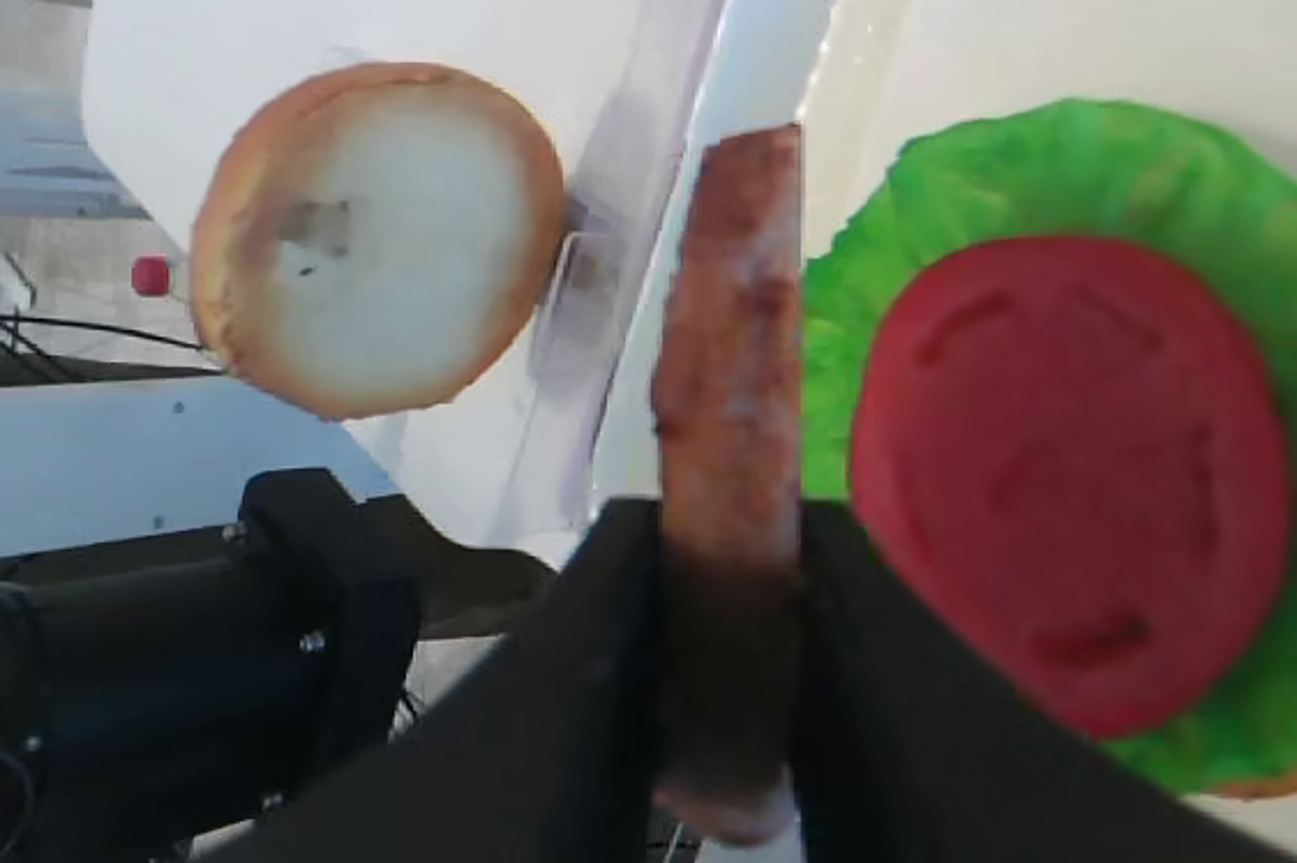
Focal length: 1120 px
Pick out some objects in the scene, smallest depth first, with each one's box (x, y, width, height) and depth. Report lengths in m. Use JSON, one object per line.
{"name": "red tomato slice", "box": [849, 235, 443, 501], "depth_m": 0.183}
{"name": "bread bun", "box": [192, 65, 373, 355], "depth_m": 0.271}

